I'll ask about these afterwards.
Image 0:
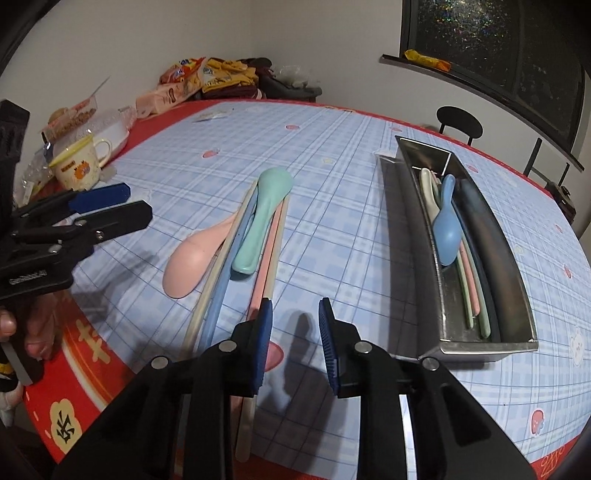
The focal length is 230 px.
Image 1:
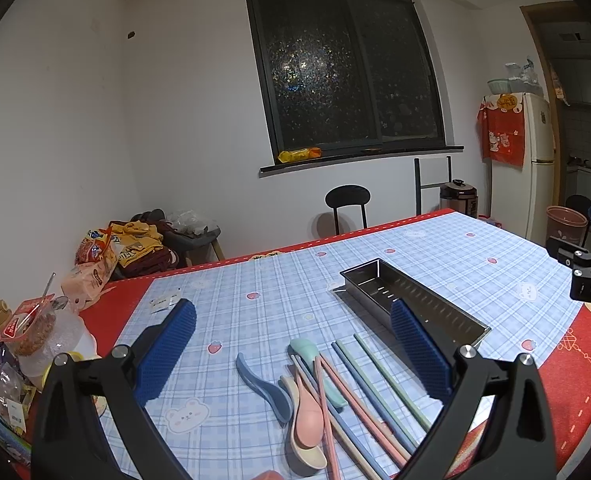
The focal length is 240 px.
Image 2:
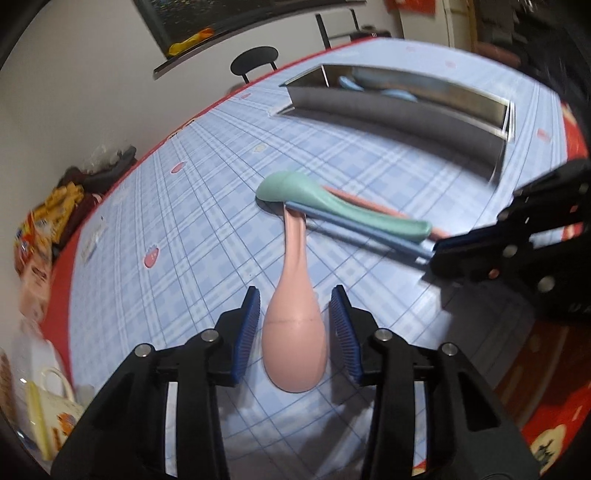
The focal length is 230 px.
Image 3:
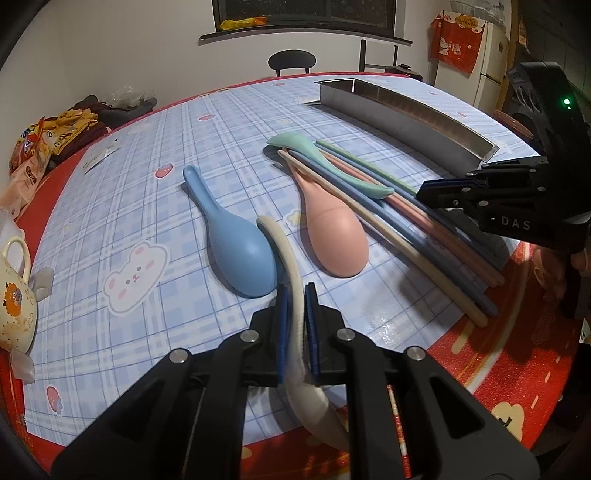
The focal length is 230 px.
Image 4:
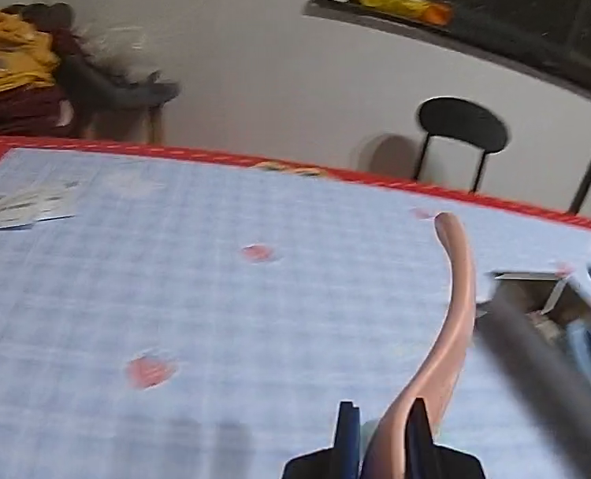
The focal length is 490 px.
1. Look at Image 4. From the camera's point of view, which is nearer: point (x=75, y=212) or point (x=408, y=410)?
point (x=408, y=410)
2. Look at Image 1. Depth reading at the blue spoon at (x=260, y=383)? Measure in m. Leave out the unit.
0.281
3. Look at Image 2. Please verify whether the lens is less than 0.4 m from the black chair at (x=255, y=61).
No.
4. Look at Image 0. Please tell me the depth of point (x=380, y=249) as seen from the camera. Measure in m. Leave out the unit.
0.185
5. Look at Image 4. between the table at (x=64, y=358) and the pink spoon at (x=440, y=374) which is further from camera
table
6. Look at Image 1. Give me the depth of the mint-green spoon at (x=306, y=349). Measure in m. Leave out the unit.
0.321
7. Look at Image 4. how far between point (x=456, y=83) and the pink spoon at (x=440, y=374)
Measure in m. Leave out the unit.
1.341
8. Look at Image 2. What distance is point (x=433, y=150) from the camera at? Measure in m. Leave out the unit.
0.173
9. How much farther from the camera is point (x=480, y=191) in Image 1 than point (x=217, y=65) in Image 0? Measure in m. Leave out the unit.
0.916
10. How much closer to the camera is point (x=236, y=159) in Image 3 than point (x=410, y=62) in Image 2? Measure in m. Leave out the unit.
0.089
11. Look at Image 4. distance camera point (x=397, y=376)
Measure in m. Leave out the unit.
0.311
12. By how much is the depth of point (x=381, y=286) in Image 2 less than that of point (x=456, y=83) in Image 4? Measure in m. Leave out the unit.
1.171
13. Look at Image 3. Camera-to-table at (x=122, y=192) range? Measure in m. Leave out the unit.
0.212
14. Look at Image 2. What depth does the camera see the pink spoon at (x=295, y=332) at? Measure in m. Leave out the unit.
0.110
